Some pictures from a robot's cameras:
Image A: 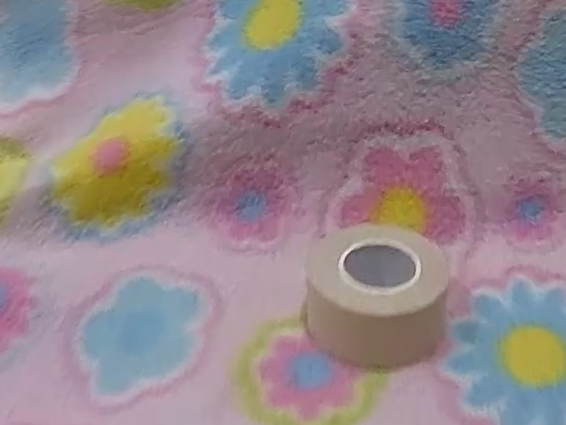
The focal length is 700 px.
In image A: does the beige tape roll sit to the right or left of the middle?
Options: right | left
right
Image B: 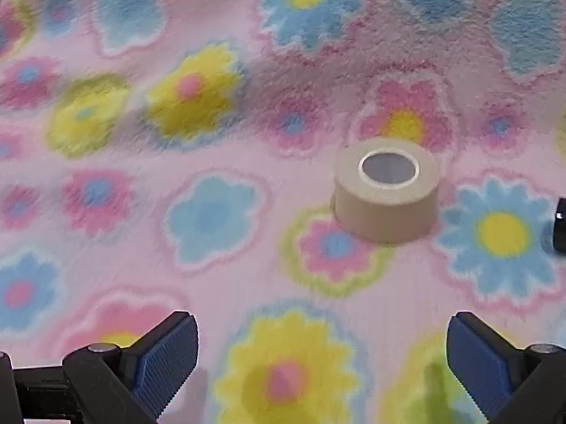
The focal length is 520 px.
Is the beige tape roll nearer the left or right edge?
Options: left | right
right
